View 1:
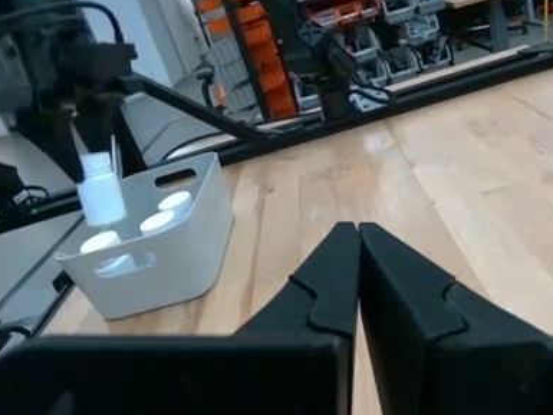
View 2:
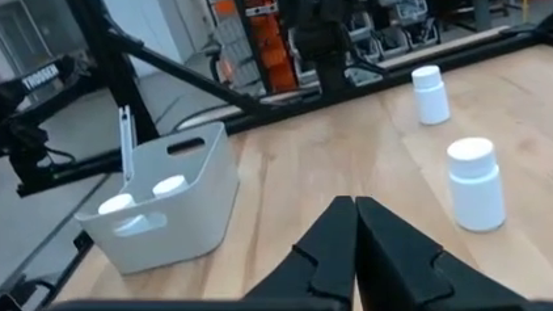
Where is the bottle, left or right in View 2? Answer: right
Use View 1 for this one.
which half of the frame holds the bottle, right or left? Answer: left
